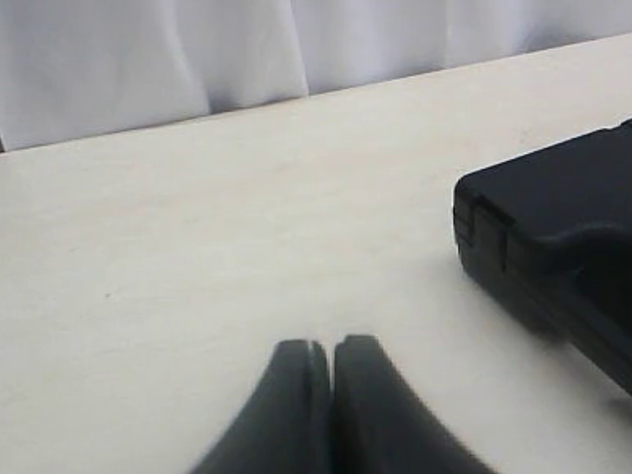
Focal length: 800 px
Where along the depth axis is the point at (129,318), counting from the camera (centimetres)? Format: JSON
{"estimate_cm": 46.2}
Where along the depth axis is the point at (337,148), counting from the camera (centimetres)? Format: JSON
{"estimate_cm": 60.1}
Where along the depth axis is the point at (361,106), counting from the camera (centimetres)? Format: JSON
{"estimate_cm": 65.8}
Where along the depth axis is the point at (62,249), counting from the camera (centimetres)? Format: JSON
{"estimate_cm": 53.9}
Where along the depth axis is the point at (426,424), counting from the camera (centimetres)? Format: JSON
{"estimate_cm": 8.8}
